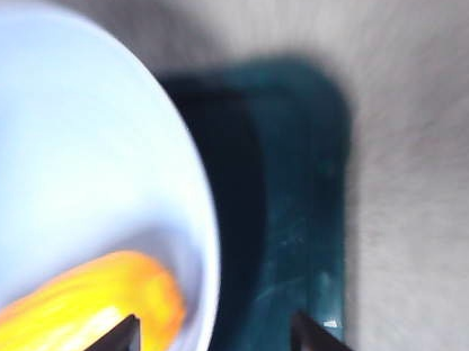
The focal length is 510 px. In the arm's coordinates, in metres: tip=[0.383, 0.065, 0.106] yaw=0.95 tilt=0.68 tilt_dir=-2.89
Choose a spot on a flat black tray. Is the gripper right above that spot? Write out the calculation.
Flat black tray: at (284, 255)
Spot straight below the gripper: (319, 297)
Offset right in the image ≈ -0.013 m
Offset up in the image ≈ 0.014 m
Image right, in the arm's axes = (cos(yaw), sin(yaw)) = (cos(0.95), sin(0.95)) = (0.582, 0.813)
Image up, in the arm's axes = (-sin(yaw), cos(yaw)) = (-0.813, 0.582)
Move = offset right * image right + offset up * image up = -0.013 * (0.582, 0.813) + 0.014 * (-0.813, 0.582) = (-0.019, -0.002) m
Goal = tip + move = (0.383, 0.065) + (-0.019, -0.002) = (0.364, 0.063) m
Length of the move = sqrt((-0.019)^2 + (-0.002)^2) = 0.019 m
Lined up (within 0.02 m)? 0.019 < 0.02, so yes
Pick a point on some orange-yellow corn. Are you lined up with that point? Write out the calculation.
Orange-yellow corn: at (53, 331)
Spot straight below the gripper: (319, 297)
Offset right in the image ≈ -0.084 m
Offset up in the image ≈ -0.015 m
Image right, in the arm's axes = (cos(yaw), sin(yaw)) = (cos(0.95), sin(0.95)) = (0.582, 0.813)
Image up, in the arm's axes = (-sin(yaw), cos(yaw)) = (-0.813, 0.582)
Move = offset right * image right + offset up * image up = -0.084 * (0.582, 0.813) + (-0.015) * (-0.813, 0.582) = (-0.037, -0.077) m
Goal = tip + move = (0.383, 0.065) + (-0.037, -0.077) = (0.346, -0.012) m
Length of the move = sqrt((-0.037)^2 + (-0.077)^2) = 0.085 m
Lined up (within 0.02 m)? 0.085 >= 0.02, so no
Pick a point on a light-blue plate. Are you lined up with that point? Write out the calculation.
Light-blue plate: at (3, 142)
Spot straight below the gripper: (319, 297)
Offset right in the image ≈ -0.156 m
Offset up in the image ≈ 0.065 m
Image right, in the arm's axes = (cos(yaw), sin(yaw)) = (cos(0.95), sin(0.95)) = (0.582, 0.813)
Image up, in the arm's axes = (-sin(yaw), cos(yaw)) = (-0.813, 0.582)
Move = offset right * image right + offset up * image up = -0.156 * (0.582, 0.813) + 0.065 * (-0.813, 0.582) = (-0.144, -0.089) m
Goal = tip + move = (0.383, 0.065) + (-0.144, -0.089) = (0.239, -0.024) m
Length of the move = sqrt((-0.144)^2 + (-0.089)^2) = 0.169 m
Lined up (within 0.02 m)? 0.169 >= 0.02, so no
